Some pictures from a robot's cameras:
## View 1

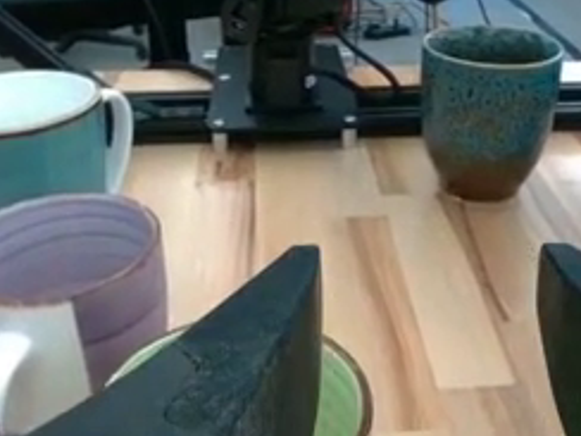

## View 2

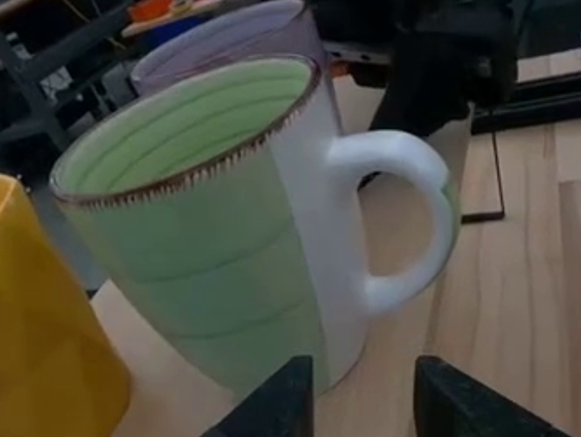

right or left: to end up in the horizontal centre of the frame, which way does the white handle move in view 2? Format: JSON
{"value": "left"}

